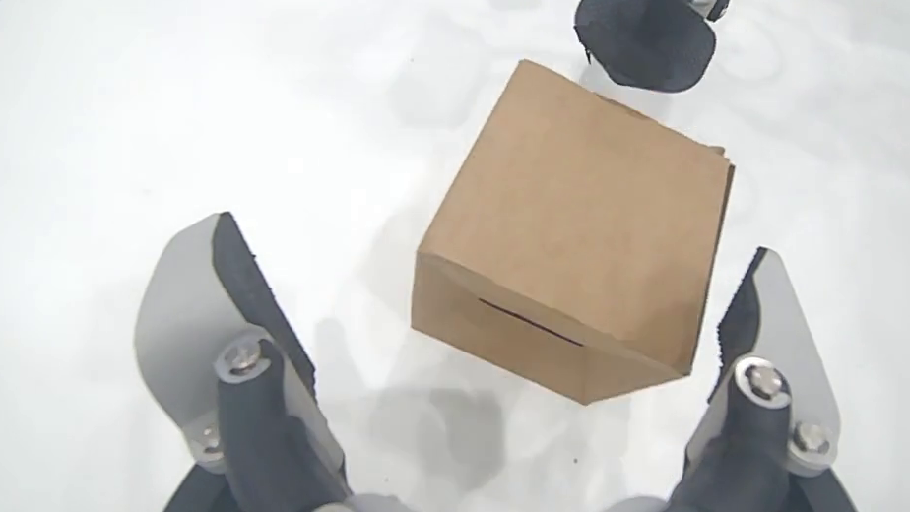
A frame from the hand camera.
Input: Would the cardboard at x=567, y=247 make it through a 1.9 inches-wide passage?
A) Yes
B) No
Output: B
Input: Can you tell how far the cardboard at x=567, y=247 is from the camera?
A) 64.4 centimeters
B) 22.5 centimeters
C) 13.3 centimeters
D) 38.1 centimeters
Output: C
